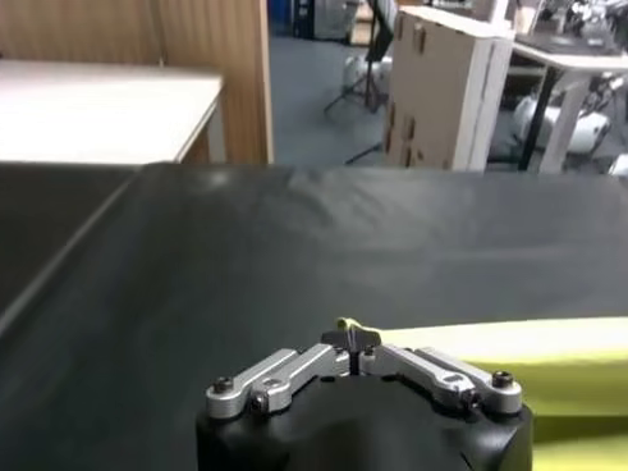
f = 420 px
the spot at pixel column 614, row 154 depth from viewpoint = 2692 millimeters
the spot at pixel column 322, row 65 to the spot at pixel column 503, row 447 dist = 4857 millimeters
the spot at pixel column 255, row 449 → the spot at pixel column 221, row 296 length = 235 millimeters
camera range to the spot at pixel column 311, row 323 = 342 millimeters
farther from lens, the spot at pixel column 255, row 449 or the spot at pixel column 322, row 65 = the spot at pixel column 322, row 65
distance camera to the spot at pixel column 503, row 447 = 137 millimeters
